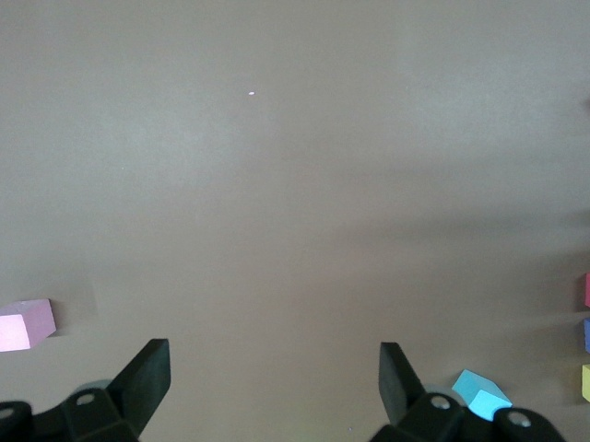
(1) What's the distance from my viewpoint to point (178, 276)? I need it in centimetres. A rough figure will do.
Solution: 60cm
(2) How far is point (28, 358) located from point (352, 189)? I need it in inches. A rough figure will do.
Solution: 25in
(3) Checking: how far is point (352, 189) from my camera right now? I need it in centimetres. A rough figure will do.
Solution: 57cm
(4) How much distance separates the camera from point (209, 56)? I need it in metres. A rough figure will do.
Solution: 0.53m
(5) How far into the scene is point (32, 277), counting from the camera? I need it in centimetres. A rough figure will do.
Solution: 60cm
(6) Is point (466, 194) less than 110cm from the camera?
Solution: yes
